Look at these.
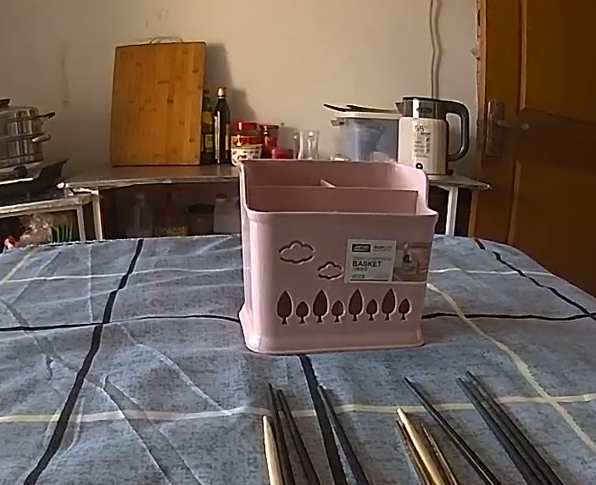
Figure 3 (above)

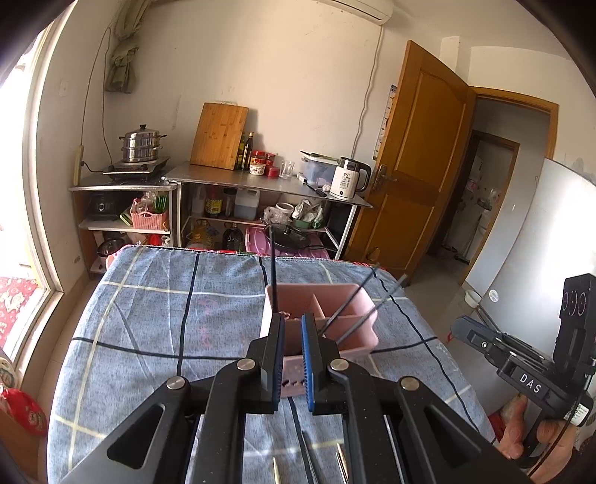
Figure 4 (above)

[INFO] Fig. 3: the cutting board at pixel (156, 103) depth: 1681 mm.
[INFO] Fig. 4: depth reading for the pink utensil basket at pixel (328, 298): 332 mm.
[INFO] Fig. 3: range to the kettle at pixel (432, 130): 1427 mm.
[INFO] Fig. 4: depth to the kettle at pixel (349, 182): 1218 mm.
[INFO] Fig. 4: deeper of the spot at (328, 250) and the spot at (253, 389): The spot at (328, 250).
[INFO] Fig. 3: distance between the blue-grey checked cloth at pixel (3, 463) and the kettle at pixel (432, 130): 1379 mm.
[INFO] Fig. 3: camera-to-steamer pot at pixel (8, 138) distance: 1375 mm.
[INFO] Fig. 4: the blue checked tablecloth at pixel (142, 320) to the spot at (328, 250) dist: 1319 mm.
